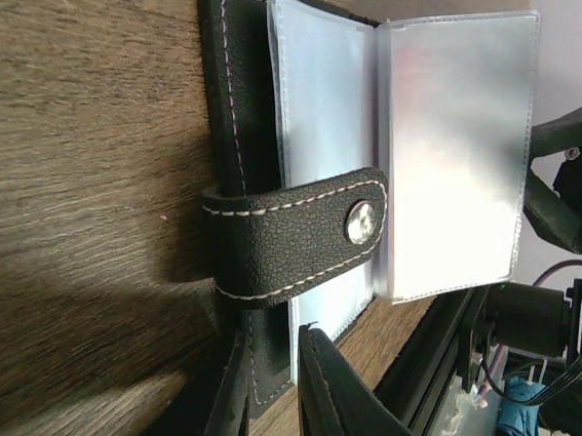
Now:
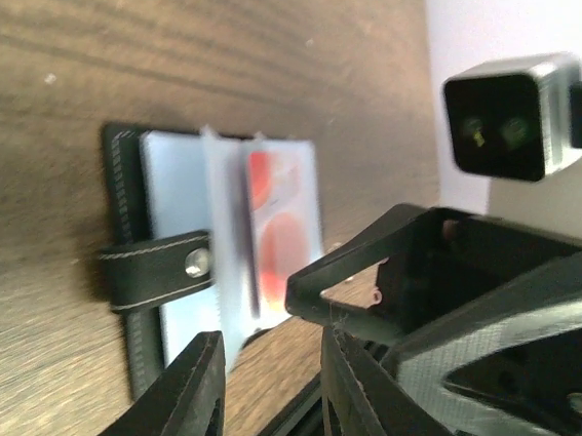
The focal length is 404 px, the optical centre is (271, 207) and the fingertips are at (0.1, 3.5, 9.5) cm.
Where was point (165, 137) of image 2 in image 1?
[300, 7]
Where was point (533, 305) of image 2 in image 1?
out of view
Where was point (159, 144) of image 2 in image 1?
[291, 18]
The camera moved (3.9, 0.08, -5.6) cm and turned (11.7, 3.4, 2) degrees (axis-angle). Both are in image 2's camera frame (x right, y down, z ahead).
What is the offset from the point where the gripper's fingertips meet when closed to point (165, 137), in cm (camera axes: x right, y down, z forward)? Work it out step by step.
In image 1: (300, 7)
Lens distortion: small
With the camera's turn undone = (300, 7) rotated by (-11.7, -3.4, -2) degrees = (270, 101)
Parallax in x = 270 - 165 = 105 px
Pixels from centre = 270 - 271 = -1 px
Depth = (focal length * move right - pixels from centre * move ahead) / parallax = (404 * 3.9 - (-1) * (-5.6)) / 105 = (1575.6 - 5.6) / 105 = 1570 / 105 = 15.0 cm
Right of the camera = (x - centre x) * depth / focal length = (165 - 271) * 15.0 / 404 = -3.9 cm
Down from the camera = (y - centre y) * depth / focal length = (137 - 207) * 15.0 / 404 = -2.6 cm
Offset = (right, down, depth) - fingertips = (-3.9, -2.6, 15.0) - (0.1, 3.5, 9.5) = (-4.0, -6.1, 5.5) cm
Is that point where the fingertips would close? no
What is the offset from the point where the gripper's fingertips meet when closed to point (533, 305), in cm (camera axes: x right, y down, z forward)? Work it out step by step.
In image 1: out of view, so can't triangulate
Depth by eye ≈ 10.6 cm
Right of the camera = (x - centre x) * depth / focal length = (533 - 271) * 10.6 / 404 = 6.9 cm
Down from the camera = (y - centre y) * depth / focal length = (305 - 207) * 10.6 / 404 = 2.6 cm
Offset = (right, down, depth) - fingertips = (6.9, 2.6, 10.6) - (0.1, 3.5, 9.5) = (6.8, -0.9, 1.1) cm
Is that point where the fingertips would close? no
